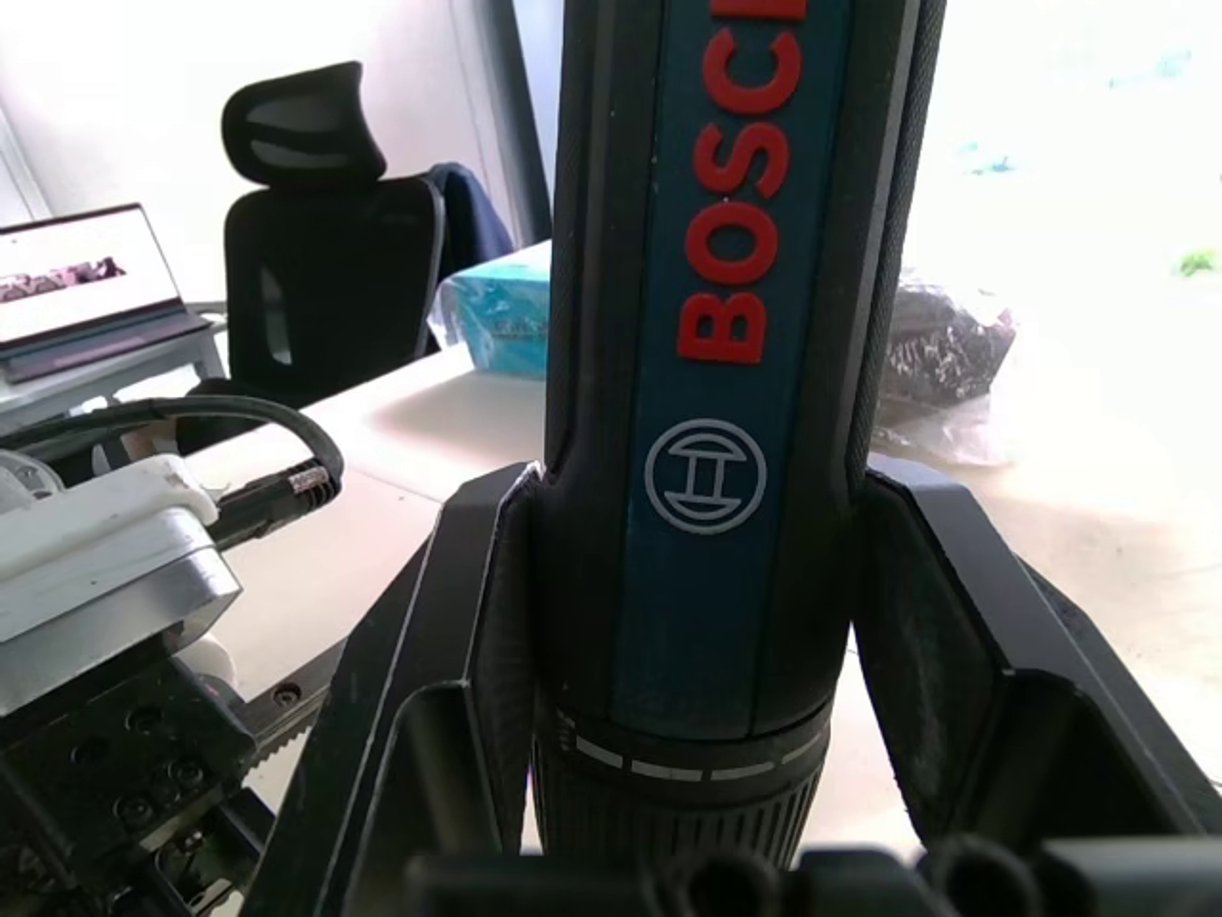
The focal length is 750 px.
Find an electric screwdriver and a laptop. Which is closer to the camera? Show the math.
Electric screwdriver: pixel (736, 161), depth ≈ 6.3 cm
Laptop: pixel (100, 266), depth ≈ 146.8 cm
Comparison: 6.3 < 146.8
Answer: electric screwdriver
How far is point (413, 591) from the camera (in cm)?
6.8
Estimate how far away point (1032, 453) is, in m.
0.452
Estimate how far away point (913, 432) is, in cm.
45.3
